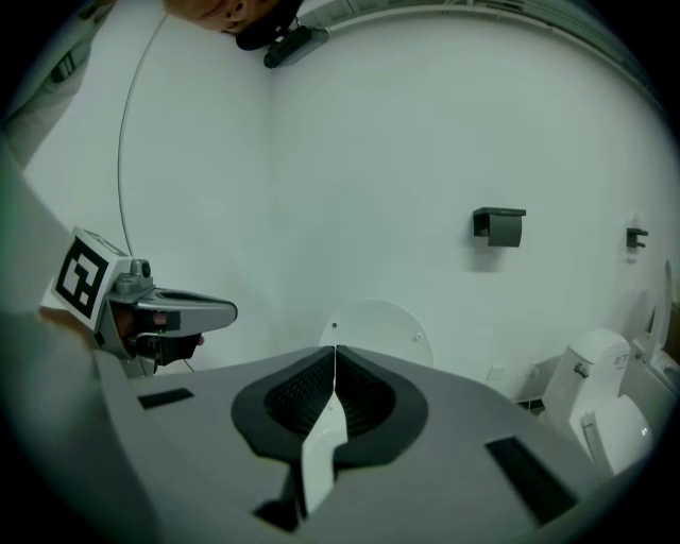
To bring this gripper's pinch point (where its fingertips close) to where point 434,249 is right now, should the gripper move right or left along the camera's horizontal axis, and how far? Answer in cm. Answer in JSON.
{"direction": "right", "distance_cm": 38.2}

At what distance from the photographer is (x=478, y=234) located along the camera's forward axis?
1.597ft

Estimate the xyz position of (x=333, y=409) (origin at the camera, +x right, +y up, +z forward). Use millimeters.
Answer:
(-22, -486, 447)

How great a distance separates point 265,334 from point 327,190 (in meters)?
0.886

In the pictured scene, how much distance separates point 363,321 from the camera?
0.453 m

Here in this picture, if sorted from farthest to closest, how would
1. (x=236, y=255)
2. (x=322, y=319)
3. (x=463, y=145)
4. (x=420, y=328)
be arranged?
1. (x=322, y=319)
2. (x=236, y=255)
3. (x=463, y=145)
4. (x=420, y=328)

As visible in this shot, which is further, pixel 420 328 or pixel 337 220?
pixel 337 220

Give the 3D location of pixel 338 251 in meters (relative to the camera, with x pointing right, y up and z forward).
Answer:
(-0.005, 0.084, 0.756)

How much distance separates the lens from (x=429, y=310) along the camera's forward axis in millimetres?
624

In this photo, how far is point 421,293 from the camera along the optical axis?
631mm

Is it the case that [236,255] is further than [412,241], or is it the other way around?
[236,255]

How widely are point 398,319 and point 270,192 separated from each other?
952 millimetres

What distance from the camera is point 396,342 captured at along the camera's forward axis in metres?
0.411

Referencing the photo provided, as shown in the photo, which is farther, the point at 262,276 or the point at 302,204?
the point at 262,276

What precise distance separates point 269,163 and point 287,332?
110.0 centimetres

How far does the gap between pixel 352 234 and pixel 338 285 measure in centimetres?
25.8

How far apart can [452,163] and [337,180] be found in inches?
19.54

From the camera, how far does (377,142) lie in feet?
1.905

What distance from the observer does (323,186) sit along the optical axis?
2.384ft

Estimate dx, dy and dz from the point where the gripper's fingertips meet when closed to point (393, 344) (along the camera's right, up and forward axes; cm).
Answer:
(16.0, -16.2, 30.8)

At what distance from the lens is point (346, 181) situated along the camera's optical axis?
67.4 cm

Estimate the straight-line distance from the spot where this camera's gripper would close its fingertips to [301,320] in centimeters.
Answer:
90.6

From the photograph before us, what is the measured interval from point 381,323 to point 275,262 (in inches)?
29.45

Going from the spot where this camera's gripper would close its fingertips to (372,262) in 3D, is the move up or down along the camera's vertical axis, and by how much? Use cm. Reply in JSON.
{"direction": "up", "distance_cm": 7.9}

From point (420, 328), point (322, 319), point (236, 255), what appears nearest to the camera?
point (420, 328)

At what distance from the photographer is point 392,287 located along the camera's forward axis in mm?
678

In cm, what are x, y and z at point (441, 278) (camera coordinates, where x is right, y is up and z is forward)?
(41.4, -4.1, 58.6)
